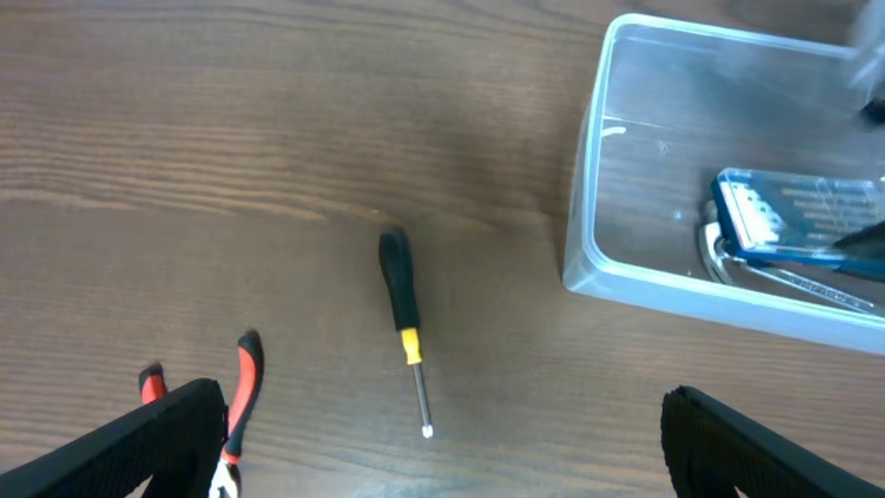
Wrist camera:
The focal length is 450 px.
After a vertical flip of this frame, where would the pliers located at (152,382) appear: right or left?
=> Left
Name the side of the pliers located at (152,382) where the screwdriver located at (394,255) isn't, right or left.
=> Left
Would the container located at (716,98) sit on the right once the photo is rotated through 180 degrees?
=> No
